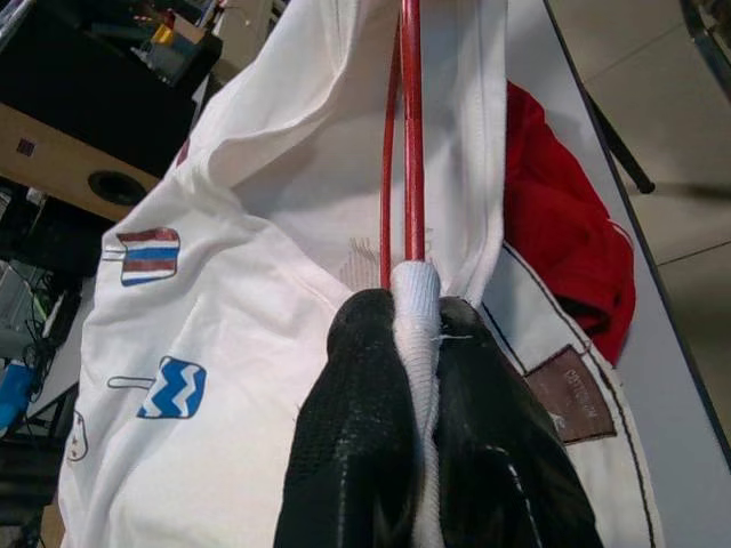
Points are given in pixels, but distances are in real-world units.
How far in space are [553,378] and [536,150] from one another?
0.15 m

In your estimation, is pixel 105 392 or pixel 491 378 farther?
pixel 105 392

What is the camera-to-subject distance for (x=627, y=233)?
0.861 feet

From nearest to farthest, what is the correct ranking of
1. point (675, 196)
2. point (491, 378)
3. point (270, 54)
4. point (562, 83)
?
point (491, 378), point (270, 54), point (562, 83), point (675, 196)

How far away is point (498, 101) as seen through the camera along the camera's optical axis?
0.17 m

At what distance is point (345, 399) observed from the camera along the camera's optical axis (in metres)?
0.06

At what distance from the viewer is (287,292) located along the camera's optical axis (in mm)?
225

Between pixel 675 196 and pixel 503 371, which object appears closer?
pixel 503 371

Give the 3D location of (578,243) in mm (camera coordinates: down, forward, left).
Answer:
(-16, 238, -108)

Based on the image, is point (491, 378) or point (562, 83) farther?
point (562, 83)

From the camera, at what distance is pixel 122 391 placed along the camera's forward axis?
261 millimetres

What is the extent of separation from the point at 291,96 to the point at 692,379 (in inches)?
9.11

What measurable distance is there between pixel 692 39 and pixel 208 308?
1.22 meters

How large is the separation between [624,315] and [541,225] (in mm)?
62

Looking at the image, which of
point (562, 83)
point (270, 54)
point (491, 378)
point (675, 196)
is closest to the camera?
point (491, 378)

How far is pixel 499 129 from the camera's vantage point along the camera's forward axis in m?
0.17

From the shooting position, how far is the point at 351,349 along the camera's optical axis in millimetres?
68

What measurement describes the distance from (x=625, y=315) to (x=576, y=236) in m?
0.05

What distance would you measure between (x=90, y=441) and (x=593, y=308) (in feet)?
0.93

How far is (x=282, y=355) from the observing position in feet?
0.72

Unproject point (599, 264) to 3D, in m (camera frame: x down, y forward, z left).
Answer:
(-0.005, 0.234, -0.117)

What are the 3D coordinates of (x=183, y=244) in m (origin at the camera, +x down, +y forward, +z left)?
(-0.016, 0.245, 0.098)

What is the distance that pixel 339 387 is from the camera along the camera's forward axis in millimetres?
63
